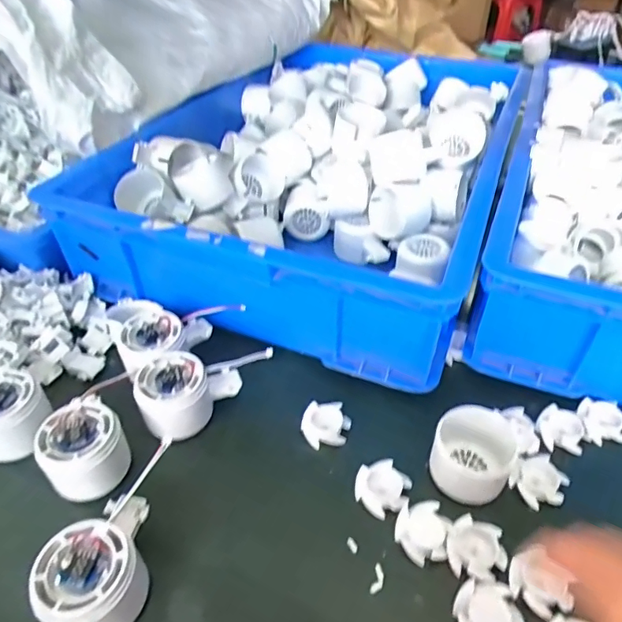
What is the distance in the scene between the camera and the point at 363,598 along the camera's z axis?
0.334 m

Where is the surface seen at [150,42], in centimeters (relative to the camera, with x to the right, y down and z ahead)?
(-19.3, -32.4, 61.2)

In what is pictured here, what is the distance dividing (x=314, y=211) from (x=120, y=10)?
0.336 m

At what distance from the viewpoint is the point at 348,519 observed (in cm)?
37.3

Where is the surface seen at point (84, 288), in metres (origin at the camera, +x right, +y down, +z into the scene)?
(-0.237, -0.023, 0.532)

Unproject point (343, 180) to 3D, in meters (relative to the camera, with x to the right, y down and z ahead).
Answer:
(0.037, -0.149, 0.579)

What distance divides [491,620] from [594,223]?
0.390m

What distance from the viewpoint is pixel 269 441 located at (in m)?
0.412

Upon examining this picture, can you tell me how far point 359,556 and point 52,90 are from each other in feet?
1.708

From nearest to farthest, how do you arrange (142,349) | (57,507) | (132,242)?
(57,507) < (142,349) < (132,242)

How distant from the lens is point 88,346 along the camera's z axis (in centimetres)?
48.8

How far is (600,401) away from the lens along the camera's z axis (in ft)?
1.417

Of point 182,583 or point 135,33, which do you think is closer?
point 182,583

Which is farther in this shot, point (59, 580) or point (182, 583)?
point (182, 583)

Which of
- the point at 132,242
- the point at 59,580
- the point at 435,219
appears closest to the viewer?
the point at 59,580

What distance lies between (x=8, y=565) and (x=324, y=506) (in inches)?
8.98

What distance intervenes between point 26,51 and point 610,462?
25.62 inches

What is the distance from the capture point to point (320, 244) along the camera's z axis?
633 mm

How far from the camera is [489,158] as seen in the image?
536 millimetres

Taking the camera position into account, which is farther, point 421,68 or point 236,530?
point 421,68

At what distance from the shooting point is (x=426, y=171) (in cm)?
55.7

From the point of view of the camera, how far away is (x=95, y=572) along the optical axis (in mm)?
297

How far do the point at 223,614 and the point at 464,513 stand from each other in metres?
0.181
